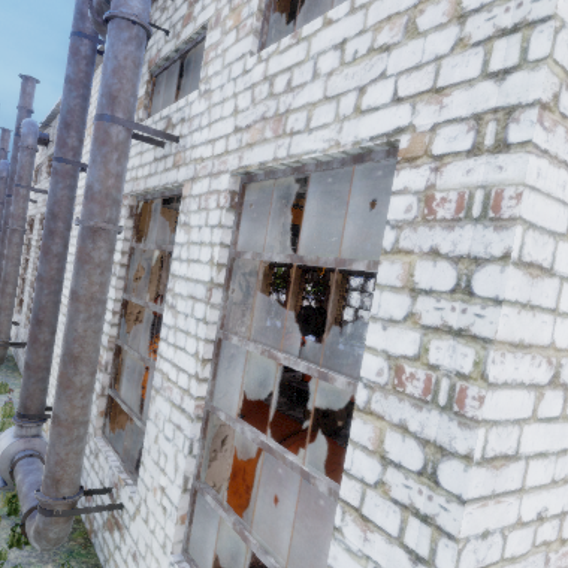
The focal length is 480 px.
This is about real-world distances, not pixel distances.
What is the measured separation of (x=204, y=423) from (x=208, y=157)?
147 inches

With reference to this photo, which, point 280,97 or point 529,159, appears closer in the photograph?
point 529,159

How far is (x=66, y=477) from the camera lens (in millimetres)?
7496

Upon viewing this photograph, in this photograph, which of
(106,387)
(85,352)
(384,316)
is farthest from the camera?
(106,387)

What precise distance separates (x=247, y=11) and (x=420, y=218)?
4527mm

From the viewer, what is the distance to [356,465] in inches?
148

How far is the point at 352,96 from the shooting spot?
4453mm

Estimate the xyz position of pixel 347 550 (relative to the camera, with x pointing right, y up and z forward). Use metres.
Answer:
(0.50, -2.12, 3.71)

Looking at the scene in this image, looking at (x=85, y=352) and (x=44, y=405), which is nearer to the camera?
(x=85, y=352)

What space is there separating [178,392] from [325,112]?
13.9 ft

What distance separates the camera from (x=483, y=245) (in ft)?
10.3

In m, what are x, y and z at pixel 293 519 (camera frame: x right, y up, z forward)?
(0.18, -4.22, 8.39)

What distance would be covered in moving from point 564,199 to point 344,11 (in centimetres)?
284

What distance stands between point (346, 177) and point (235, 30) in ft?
9.39

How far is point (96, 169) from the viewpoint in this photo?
294 inches

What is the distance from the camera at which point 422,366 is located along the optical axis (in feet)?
11.1

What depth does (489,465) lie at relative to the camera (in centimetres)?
307

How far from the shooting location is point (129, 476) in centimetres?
835

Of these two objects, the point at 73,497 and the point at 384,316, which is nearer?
the point at 384,316

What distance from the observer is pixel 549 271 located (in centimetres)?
323

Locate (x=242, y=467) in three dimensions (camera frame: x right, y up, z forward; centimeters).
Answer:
(-87, -390, 1000)

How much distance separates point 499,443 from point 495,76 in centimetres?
242

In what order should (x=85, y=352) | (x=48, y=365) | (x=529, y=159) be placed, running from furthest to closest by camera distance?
(x=48, y=365), (x=85, y=352), (x=529, y=159)
